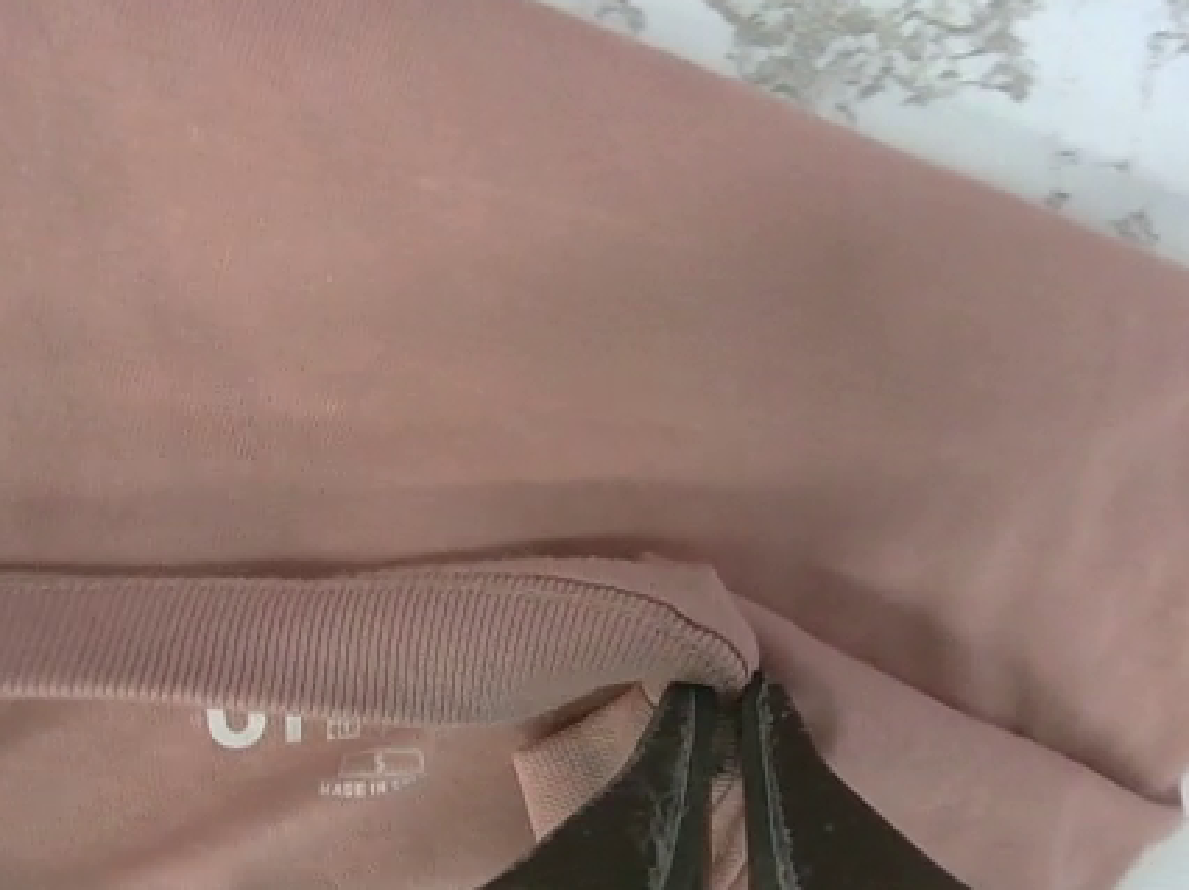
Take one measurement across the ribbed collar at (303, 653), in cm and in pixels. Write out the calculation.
Physical size ≈ 1.9 cm
Opposite edges: (302, 578), (304, 715)
Size in the image = sqrt((304 - 302)^2 + (715 - 578)^2) = 137 px
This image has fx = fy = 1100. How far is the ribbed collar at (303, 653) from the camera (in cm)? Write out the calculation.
Distance = focal length * physical size / size in the image = 1100 * 1.9 / 137 = 15.3 cm
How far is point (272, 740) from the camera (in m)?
0.166
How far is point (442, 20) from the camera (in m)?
0.137
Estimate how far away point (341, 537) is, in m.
0.161
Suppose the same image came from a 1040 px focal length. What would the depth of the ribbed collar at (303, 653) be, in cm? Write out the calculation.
Distance = focal length * physical size / size in the image = 1040 * 1.9 / 137 = 14.4 cm
